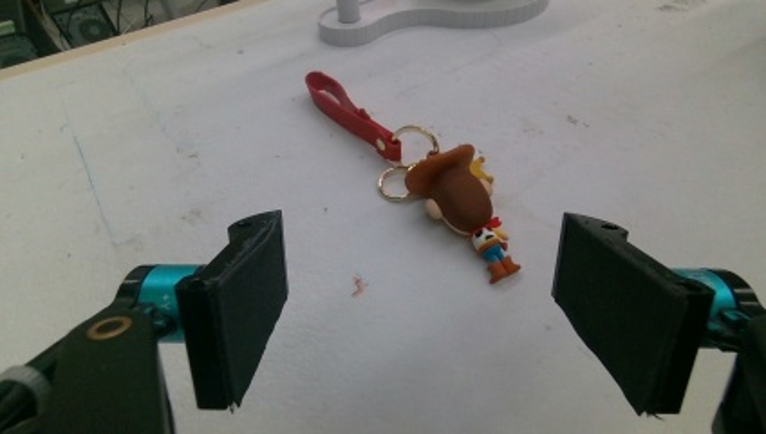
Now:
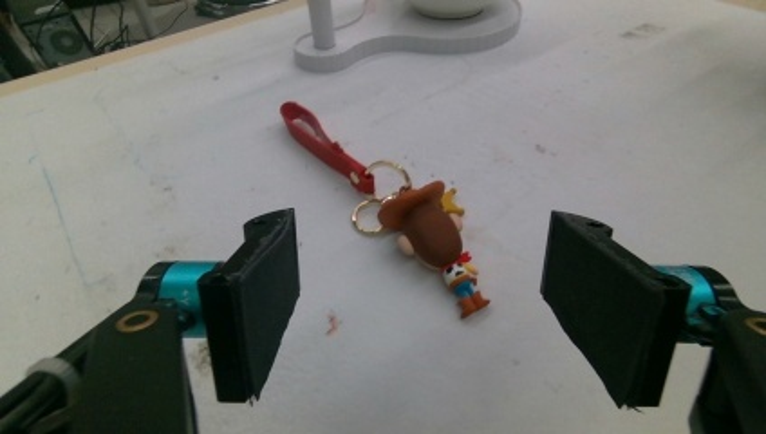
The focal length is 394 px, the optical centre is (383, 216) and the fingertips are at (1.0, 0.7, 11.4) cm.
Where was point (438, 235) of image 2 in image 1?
[466, 201]
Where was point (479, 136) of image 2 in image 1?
[508, 107]
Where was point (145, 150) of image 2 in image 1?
[171, 120]
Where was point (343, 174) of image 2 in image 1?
[368, 142]
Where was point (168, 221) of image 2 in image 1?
[194, 186]
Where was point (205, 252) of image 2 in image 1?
[229, 216]
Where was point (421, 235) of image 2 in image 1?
[450, 200]
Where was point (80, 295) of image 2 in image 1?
[109, 254]
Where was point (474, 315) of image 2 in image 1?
[504, 280]
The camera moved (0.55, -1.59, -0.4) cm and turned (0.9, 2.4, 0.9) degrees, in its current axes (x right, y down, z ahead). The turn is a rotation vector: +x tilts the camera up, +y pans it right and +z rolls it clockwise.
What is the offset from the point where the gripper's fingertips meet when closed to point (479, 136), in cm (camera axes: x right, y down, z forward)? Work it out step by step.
In image 1: (508, 107)
Lens distortion: small
Corrected for the turn = (508, 107) rotated by (-0.9, -2.4, -0.9) degrees = (488, 113)
Parallax in y = 113 - 136 = -23 px
Pixels from centre = 113 - 216 = -103 px
Depth = (focal length * move down - pixels from centre * move ahead) / parallax = (394 * (-1.59) - (-103) * (-0.4)) / (-23) = (-626.46 - 41.2) / (-23) = -667.66 / (-23) = 29.0 cm
Right of the camera = (x - centre x) * depth / focal length = (479 - 383) * 29.0 / 394 = 7.1 cm
Down from the camera = (y - centre y) * depth / focal length = (136 - 216) * 29.0 / 394 = -5.9 cm
From the fingertips = (right, down, depth) - fingertips = (7.1, -5.9, 29.0) - (1.0, 0.7, 11.4) = (6.1, -6.6, 17.6) cm
Between the fingers? no
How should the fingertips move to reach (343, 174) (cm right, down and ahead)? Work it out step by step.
In image 1: (368, 142)
Lens distortion: small
Corrected for the turn = (368, 142) rotated by (-0.9, -2.4, -0.9) degrees = (350, 149)
Parallax in y = 149 - 174 = -25 px
Pixels from centre = 149 - 216 = -67 px
Depth = (focal length * move down - pixels from centre * move ahead) / parallax = (394 * (-1.59) - (-67) * (-0.4)) / (-25) = (-626.46 - 26.8) / (-25) = -653.26 / (-25) = 26.1 cm
Right of the camera = (x - centre x) * depth / focal length = (343 - 383) * 26.1 / 394 = -2.6 cm
Down from the camera = (y - centre y) * depth / focal length = (174 - 216) * 26.1 / 394 = -2.8 cm
From the fingertips = (right, down, depth) - fingertips = (-2.6, -2.8, 26.1) - (1.0, 0.7, 11.4) = (-3.6, -3.5, 14.7) cm
Between the fingers? no
